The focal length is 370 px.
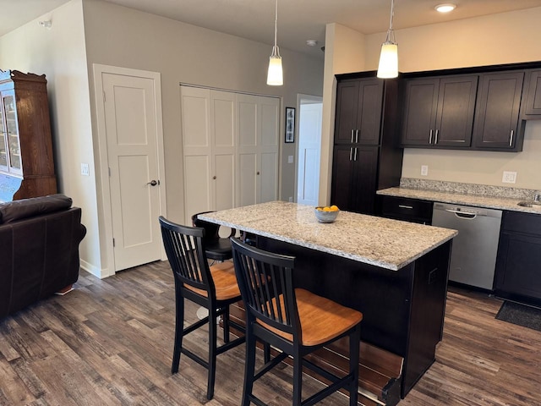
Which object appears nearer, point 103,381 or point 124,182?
point 103,381

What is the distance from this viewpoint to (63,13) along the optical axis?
364 cm

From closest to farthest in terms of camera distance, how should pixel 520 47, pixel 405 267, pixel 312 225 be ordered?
pixel 405 267 < pixel 312 225 < pixel 520 47

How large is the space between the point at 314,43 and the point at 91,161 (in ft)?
10.3

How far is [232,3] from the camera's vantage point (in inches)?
137

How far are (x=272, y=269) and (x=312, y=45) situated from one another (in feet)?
13.7

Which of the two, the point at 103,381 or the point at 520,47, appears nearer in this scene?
the point at 103,381

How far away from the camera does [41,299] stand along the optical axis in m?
3.22

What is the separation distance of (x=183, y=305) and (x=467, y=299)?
268 cm

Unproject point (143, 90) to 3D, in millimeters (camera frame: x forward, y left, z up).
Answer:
(3877, 1339, 1188)

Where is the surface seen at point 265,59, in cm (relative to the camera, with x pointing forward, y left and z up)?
(510, 6, 198)

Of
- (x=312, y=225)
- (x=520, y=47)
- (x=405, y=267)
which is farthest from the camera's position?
(x=520, y=47)

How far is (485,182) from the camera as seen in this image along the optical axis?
12.5 feet

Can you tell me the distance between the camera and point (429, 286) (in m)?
2.16

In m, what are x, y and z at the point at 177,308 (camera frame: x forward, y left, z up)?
(2.21, 0.56, -0.63)

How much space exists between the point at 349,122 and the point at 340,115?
145 millimetres

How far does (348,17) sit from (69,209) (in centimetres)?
329

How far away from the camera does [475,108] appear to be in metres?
3.57

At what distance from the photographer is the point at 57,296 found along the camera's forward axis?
11.1 ft

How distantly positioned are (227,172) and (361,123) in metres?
1.85

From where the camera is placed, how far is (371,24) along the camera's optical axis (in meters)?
4.07

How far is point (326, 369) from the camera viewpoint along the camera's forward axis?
2191mm

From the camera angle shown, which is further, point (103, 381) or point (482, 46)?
point (482, 46)
